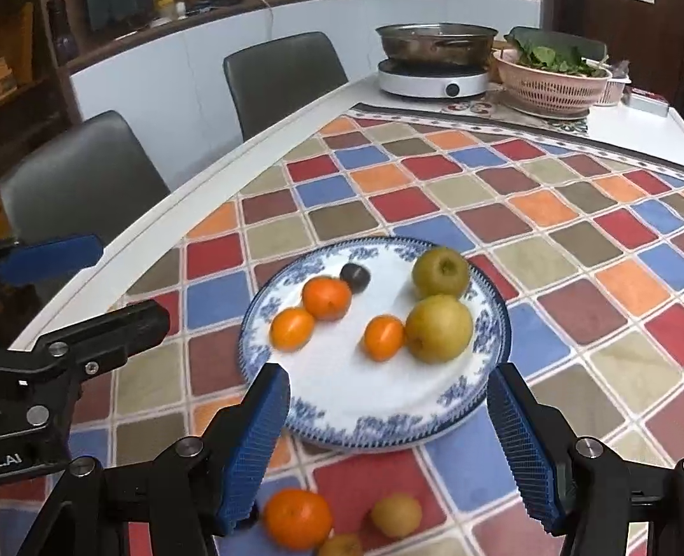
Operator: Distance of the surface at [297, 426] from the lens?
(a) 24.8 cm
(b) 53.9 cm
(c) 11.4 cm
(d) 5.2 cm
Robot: a
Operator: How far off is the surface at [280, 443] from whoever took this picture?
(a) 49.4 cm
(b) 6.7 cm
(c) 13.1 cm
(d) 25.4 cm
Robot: d
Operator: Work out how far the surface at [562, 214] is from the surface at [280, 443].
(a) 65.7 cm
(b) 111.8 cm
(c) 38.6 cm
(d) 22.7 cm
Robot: c
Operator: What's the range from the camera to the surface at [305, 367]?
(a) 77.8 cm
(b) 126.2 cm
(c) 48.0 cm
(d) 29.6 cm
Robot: d
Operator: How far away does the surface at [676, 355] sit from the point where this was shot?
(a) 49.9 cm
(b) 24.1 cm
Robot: b
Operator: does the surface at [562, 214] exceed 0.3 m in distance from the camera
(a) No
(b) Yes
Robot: b
